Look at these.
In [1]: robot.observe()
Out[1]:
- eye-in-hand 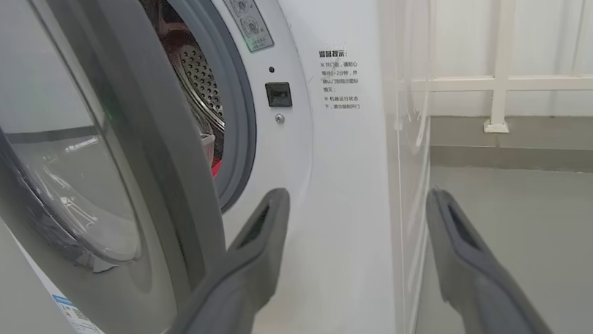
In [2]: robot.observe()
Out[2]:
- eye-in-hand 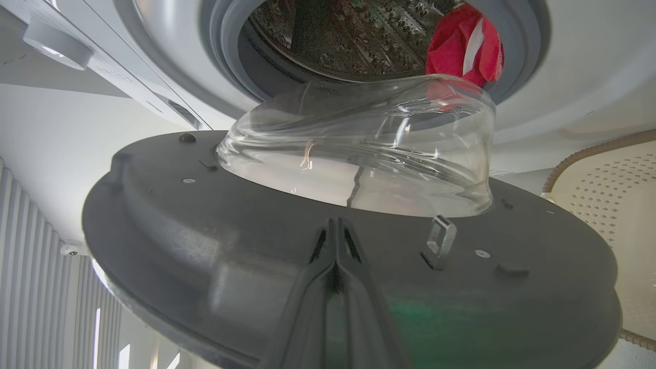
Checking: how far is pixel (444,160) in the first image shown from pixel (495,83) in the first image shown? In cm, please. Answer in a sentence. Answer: I'd say 29.7 cm.
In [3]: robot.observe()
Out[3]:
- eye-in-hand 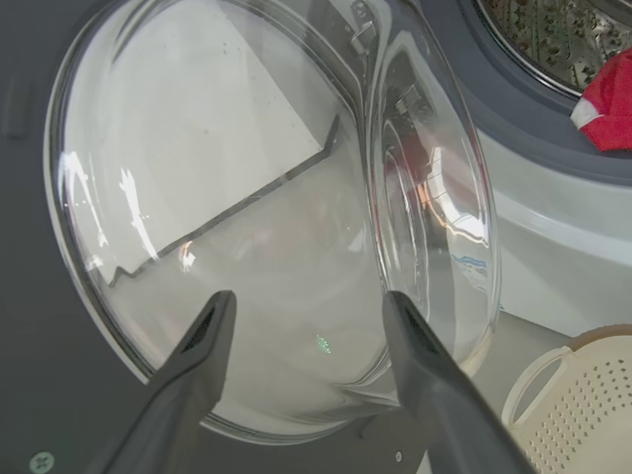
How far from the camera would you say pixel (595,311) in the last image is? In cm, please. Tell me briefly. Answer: About 44.8 cm.
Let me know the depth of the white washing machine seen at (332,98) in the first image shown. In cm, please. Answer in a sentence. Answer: The depth is 28.8 cm.
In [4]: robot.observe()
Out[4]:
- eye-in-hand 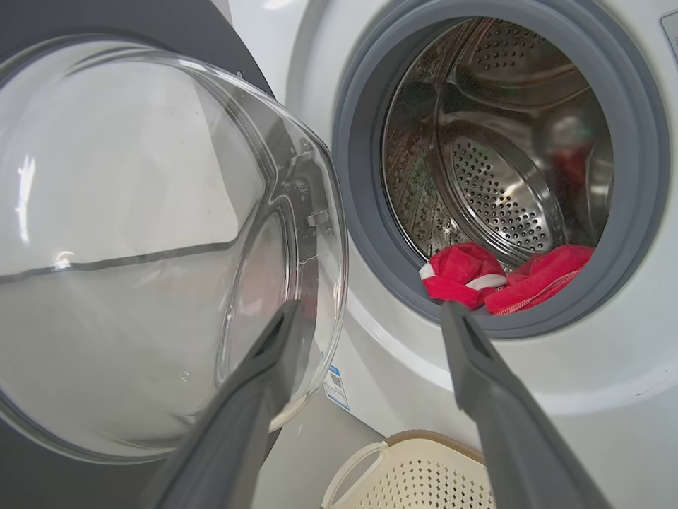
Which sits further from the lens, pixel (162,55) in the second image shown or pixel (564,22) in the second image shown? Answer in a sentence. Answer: It's pixel (162,55) in the second image shown.
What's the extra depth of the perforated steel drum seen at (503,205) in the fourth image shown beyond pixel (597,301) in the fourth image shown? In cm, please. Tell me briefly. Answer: Estimated 41.5 cm.
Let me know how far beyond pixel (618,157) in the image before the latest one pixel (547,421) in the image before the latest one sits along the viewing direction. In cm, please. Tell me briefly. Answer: 8.7 cm, approximately.
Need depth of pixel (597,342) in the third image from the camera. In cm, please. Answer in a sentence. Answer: The camera is 40.5 cm from pixel (597,342) in the third image.
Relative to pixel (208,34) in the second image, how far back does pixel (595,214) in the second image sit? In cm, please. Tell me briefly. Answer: Around 13.7 cm, I think.
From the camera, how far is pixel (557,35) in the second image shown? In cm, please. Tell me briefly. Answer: About 15.5 cm.
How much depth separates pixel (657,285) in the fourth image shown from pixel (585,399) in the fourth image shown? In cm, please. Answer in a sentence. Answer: The gap is 5.9 cm.
